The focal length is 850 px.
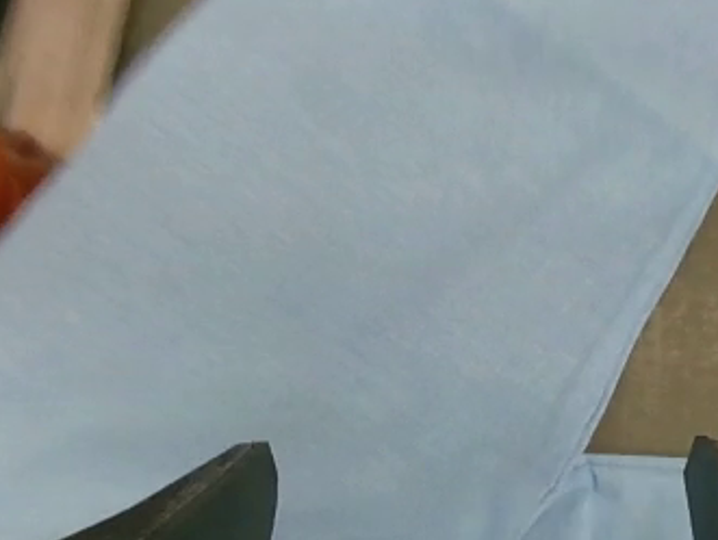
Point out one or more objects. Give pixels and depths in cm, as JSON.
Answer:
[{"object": "shirt", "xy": [419, 157], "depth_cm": 26.3}]

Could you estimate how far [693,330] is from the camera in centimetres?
23.0

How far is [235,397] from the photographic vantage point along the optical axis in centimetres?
25.5

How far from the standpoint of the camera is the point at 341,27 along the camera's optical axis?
0.279 meters

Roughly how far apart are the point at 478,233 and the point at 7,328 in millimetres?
145

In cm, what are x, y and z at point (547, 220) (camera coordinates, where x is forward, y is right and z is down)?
(24.8, 5.6, -1.5)

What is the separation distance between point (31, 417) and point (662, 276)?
7.54 inches

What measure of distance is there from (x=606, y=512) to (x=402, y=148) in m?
0.124

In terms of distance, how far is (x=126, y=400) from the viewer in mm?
261

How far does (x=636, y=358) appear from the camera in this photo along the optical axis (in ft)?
0.761

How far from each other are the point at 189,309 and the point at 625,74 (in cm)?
15.0

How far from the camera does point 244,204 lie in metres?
0.270

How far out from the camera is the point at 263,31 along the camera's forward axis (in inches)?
11.15

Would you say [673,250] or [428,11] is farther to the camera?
[428,11]

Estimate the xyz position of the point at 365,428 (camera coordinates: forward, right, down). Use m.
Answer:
(0.243, 0.002, 0.046)

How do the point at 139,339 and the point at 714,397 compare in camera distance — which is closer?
the point at 714,397

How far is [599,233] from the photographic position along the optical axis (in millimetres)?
244

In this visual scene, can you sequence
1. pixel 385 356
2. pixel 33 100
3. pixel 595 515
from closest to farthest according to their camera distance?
1. pixel 595 515
2. pixel 385 356
3. pixel 33 100
